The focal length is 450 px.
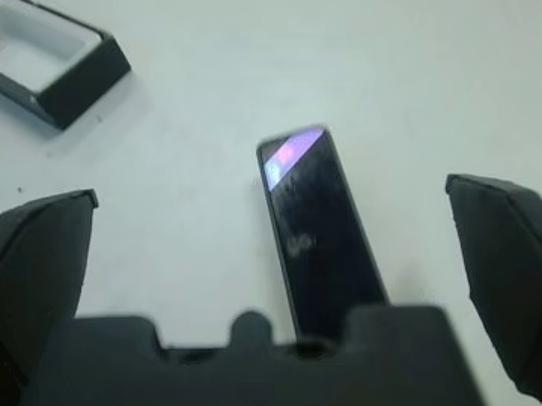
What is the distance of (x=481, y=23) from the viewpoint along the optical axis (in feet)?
0.654

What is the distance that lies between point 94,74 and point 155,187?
0.073 m

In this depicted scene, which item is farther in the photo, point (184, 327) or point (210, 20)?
point (210, 20)

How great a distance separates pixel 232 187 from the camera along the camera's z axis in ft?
0.577

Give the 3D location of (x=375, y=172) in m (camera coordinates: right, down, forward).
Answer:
(0.039, -0.011, 0.167)

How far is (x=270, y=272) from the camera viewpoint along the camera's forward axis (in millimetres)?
153

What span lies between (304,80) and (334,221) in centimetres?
8.6

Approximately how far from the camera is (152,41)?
23.9 cm

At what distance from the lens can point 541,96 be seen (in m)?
0.171

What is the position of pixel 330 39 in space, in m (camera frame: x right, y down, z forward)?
(0.028, -0.077, 0.213)

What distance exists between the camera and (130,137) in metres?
0.203

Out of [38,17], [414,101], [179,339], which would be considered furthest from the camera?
[38,17]

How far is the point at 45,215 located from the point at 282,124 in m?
0.113

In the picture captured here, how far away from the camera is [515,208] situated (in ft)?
0.292

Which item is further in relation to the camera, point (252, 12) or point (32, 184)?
point (252, 12)

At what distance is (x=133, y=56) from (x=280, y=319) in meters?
0.166

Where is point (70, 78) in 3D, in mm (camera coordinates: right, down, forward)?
(-93, -57, 205)

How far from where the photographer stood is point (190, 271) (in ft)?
0.521

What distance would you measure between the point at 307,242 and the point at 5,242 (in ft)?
0.272

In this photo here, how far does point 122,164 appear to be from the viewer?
194 millimetres

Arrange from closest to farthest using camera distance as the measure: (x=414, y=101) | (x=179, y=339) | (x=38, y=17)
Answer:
(x=179, y=339), (x=414, y=101), (x=38, y=17)

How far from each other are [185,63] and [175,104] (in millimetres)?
28

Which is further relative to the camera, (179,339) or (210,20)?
(210,20)
